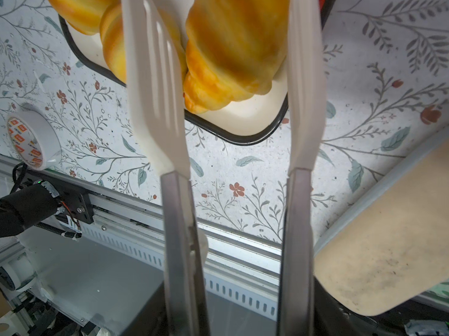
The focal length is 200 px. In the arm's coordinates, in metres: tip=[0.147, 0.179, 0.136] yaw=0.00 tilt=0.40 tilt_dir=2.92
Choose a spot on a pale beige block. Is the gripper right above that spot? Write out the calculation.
Pale beige block: pixel (424, 218)
Going straight down, the gripper lands at: (290, 168)
Gap right in the image ~ 0.097 m
Gap up in the image ~ -0.001 m
Image right, in the arm's axes = (cos(yaw), sin(yaw)) = (cos(0.00), sin(0.00)) = (1.000, 0.000)
Image up, in the arm's axes = (-sin(yaw), cos(yaw)) = (0.000, 1.000)
Move = gap right * image right + gap up * image up = 0.097 * (1.000, 0.000) + (-0.001) * (0.000, 1.000) = (0.097, -0.001) m
Goal = tip + move = (0.147, 0.179) + (0.097, -0.001) = (0.244, 0.178) m
Distance to move = sqrt(0.097**2 + (-0.001)**2) = 0.097 m
Lined up (within 0.02 m)? 0.097 >= 0.02, so no
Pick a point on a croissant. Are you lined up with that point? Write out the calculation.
Croissant: pixel (232, 46)
Going straight down, the gripper lands at: (290, 168)
Gap right in the image ~ -0.037 m
Gap up in the image ~ 0.098 m
Image right, in the arm's axes = (cos(yaw), sin(yaw)) = (cos(0.00), sin(0.00)) = (1.000, 0.000)
Image up, in the arm's axes = (-sin(yaw), cos(yaw)) = (0.000, 1.000)
Move = gap right * image right + gap up * image up = -0.037 * (1.000, 0.000) + 0.098 * (0.000, 1.000) = (-0.037, 0.098) m
Goal = tip + move = (0.147, 0.179) + (-0.037, 0.098) = (0.110, 0.277) m
Distance to move = sqrt((-0.037)**2 + 0.098**2) = 0.105 m
Lined up (within 0.02 m)? 0.105 >= 0.02, so no
